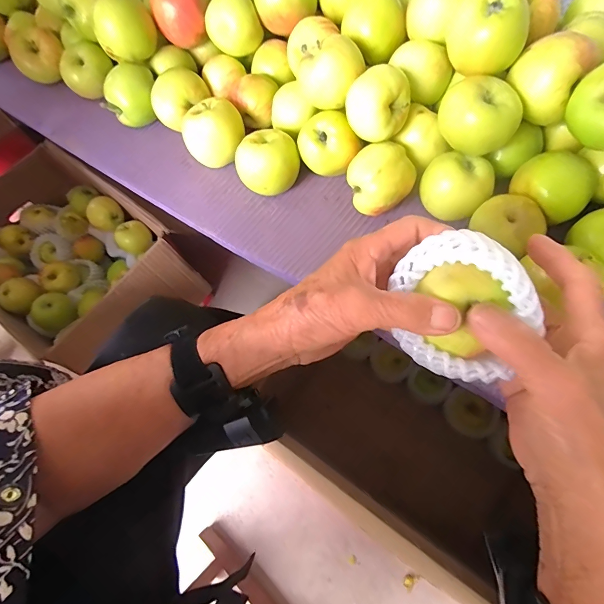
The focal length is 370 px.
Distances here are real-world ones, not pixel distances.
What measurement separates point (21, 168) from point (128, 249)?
0.289m

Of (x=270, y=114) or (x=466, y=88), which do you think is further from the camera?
(x=270, y=114)

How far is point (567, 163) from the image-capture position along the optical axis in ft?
1.039

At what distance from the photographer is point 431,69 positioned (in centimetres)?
34.4

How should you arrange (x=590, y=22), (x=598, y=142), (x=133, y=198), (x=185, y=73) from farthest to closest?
1. (x=133, y=198)
2. (x=185, y=73)
3. (x=590, y=22)
4. (x=598, y=142)

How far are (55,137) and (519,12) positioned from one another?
0.525 m

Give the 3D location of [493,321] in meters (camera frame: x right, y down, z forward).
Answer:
(0.100, 0.010, 0.194)

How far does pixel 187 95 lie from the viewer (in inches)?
16.73

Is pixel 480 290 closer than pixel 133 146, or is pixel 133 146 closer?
pixel 480 290

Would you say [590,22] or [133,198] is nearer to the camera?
[590,22]

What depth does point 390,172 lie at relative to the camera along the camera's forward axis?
0.344m

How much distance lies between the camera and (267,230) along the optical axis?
39.5 centimetres

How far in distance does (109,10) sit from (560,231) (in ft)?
1.671

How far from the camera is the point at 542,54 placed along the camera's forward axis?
11.92 inches

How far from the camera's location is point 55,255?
2.489 feet

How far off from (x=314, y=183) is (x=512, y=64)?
204 millimetres

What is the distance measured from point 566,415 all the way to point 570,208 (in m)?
0.234

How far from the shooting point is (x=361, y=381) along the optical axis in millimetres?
723

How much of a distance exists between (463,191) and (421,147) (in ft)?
0.200

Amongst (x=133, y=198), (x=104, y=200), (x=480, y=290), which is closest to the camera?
(x=480, y=290)

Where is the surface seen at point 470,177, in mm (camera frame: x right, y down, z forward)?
(152, -112, 335)

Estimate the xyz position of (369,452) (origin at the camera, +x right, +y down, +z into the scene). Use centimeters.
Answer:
(13.6, 30.2, 74.4)

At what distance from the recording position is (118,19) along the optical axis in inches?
15.92
